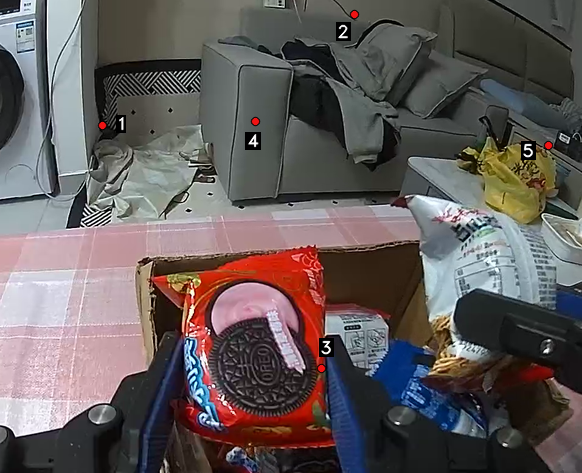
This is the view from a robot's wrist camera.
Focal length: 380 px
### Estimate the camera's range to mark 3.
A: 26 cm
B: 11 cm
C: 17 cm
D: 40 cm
B: 11 cm

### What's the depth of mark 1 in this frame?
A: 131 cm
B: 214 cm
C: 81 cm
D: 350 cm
B: 214 cm

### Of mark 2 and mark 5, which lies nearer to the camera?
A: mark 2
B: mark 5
B: mark 5

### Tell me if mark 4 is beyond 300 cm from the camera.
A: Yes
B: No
B: No

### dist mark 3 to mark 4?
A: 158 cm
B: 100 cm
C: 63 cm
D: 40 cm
A: 158 cm

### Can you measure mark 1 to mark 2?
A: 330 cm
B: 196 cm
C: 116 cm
B: 196 cm

